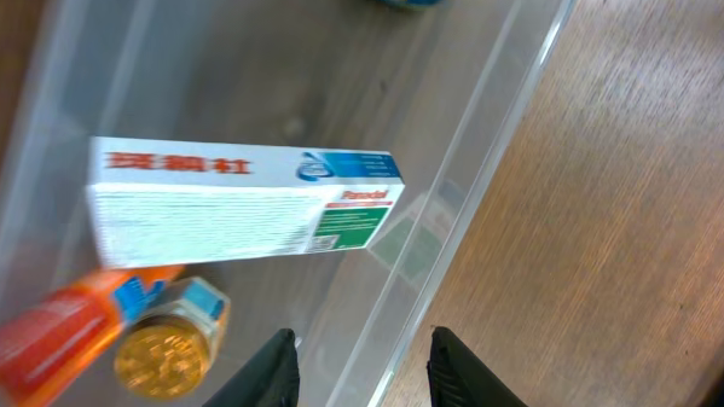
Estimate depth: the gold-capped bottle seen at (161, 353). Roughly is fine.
17 centimeters
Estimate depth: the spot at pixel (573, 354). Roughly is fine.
27 centimeters
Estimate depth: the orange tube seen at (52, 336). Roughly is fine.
12 centimeters
